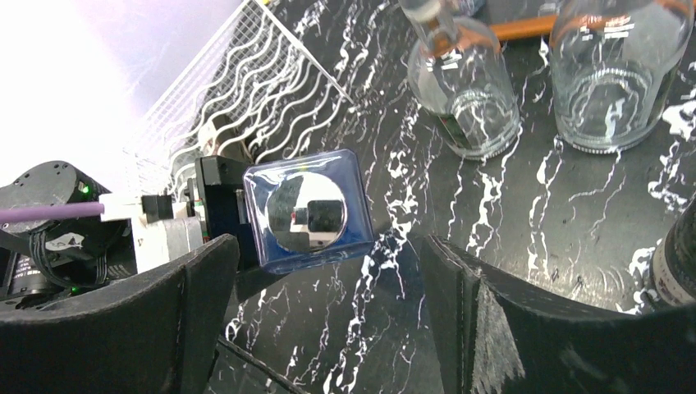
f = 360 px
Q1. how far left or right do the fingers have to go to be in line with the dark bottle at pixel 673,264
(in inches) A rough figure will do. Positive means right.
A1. 8

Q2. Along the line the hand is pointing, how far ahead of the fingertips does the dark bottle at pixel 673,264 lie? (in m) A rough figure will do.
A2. 0.02

